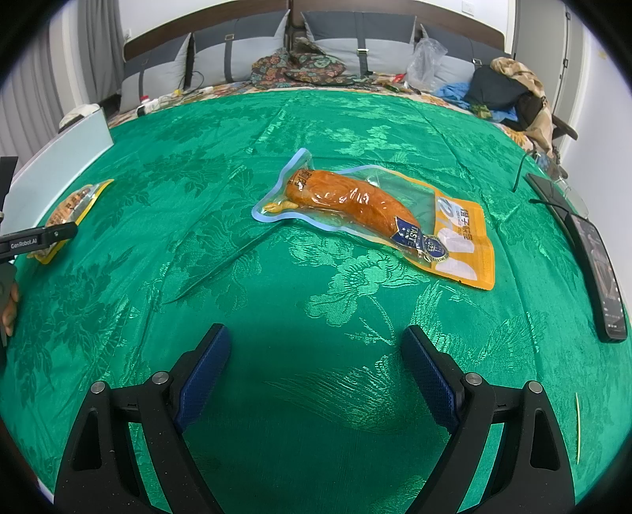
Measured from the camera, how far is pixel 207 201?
191 mm

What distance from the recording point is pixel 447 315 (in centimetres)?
12.4

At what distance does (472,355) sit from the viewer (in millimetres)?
107

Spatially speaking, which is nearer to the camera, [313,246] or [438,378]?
[438,378]

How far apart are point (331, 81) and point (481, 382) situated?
1.02 m

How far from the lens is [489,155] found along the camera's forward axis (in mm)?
267

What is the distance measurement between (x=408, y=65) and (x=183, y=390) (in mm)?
1368

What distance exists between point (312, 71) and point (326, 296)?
1059 millimetres

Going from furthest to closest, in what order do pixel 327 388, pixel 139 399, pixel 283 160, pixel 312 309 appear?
pixel 283 160 > pixel 312 309 > pixel 327 388 > pixel 139 399

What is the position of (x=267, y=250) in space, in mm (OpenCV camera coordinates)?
(-29, -7, 155)

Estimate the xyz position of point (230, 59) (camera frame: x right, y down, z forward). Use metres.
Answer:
(-0.426, -1.043, 0.881)

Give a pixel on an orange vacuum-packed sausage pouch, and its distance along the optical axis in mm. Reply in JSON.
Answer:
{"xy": [375, 214], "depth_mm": 159}

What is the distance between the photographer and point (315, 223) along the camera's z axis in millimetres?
165

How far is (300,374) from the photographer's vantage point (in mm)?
108

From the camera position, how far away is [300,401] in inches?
3.92

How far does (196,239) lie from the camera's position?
163 millimetres

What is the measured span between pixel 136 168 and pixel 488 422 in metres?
0.40

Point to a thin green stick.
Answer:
(578,427)

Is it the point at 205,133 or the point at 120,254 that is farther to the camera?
the point at 205,133
